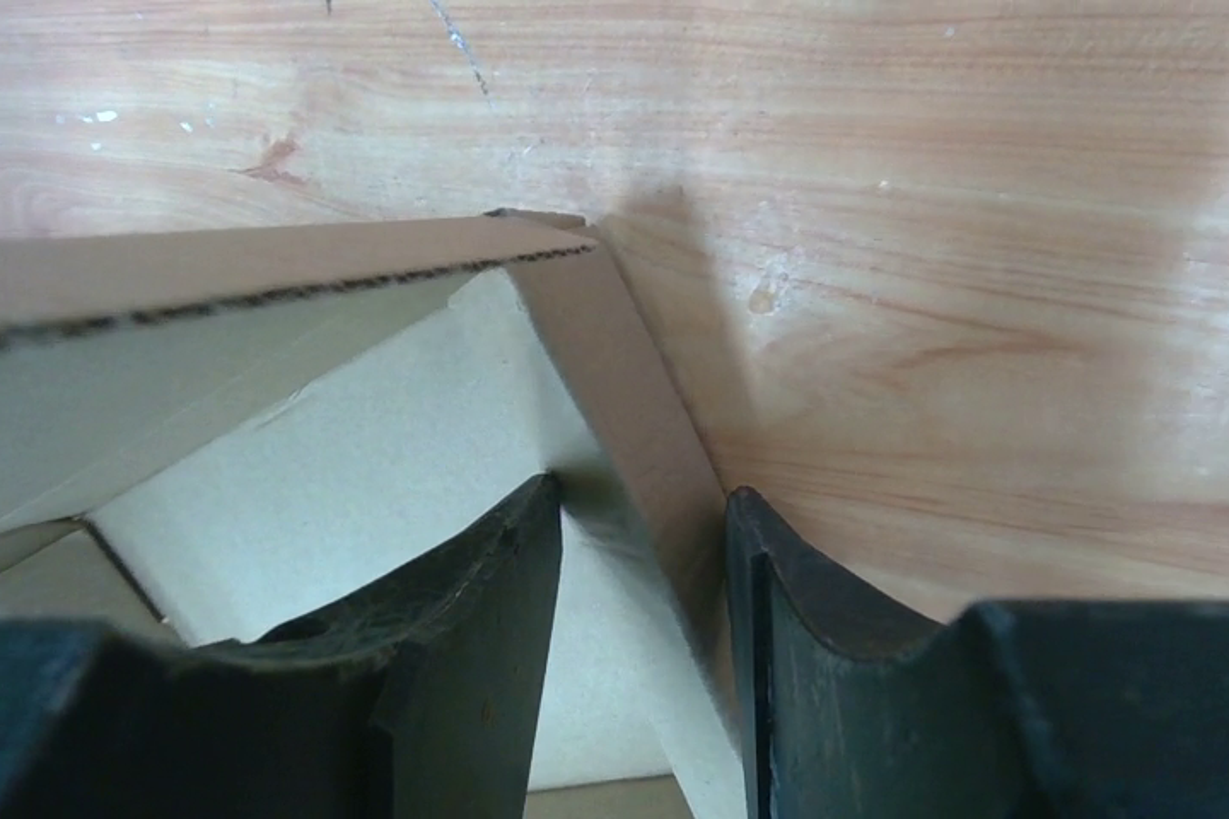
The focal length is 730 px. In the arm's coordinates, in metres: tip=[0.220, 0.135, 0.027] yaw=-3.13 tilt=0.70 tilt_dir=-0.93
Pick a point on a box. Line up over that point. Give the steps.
Box: at (463, 376)
Going straight down, the gripper lands at: (641, 493)
Offset right in the picture: about -0.042 m
Offset up in the picture: about 0.020 m
Picture right, in the arm's axes = (cos(yaw), sin(yaw)) = (cos(-3.13), sin(-3.13)) = (-1.000, -0.012)
Picture up, in the arm's axes = (-sin(yaw), cos(yaw)) = (0.012, -1.000)
Move = offset right * picture right + offset up * picture up = -0.042 * (-1.000, -0.012) + 0.020 * (0.012, -1.000) = (0.042, -0.019) m
Target = tip + move = (0.220, 0.135) + (0.042, -0.019) = (0.262, 0.116) m
Length of the move = sqrt(0.042^2 + (-0.019)^2) = 0.046 m
Lined up already (within 0.02 m)? 0.046 >= 0.02, so no
